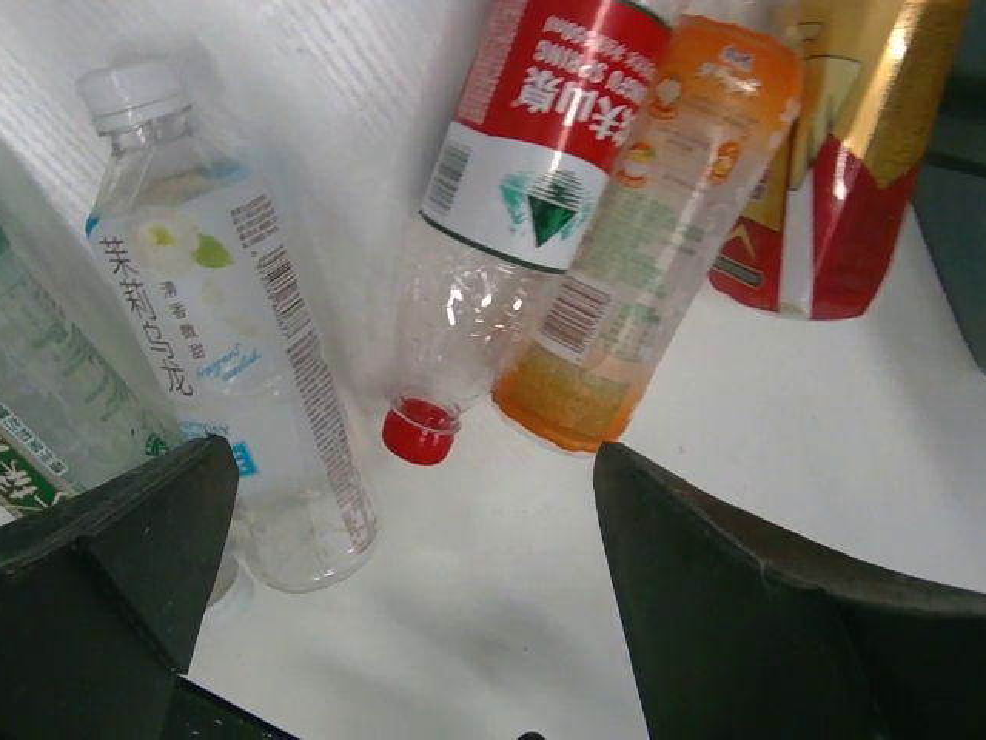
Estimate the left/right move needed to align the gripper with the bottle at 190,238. Left 0.072m.
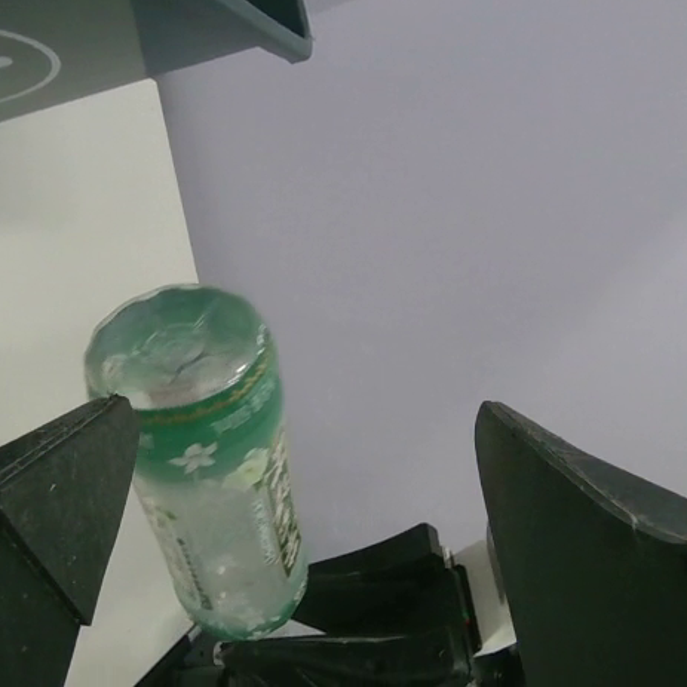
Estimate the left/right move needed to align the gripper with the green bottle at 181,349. Left 0.043m.
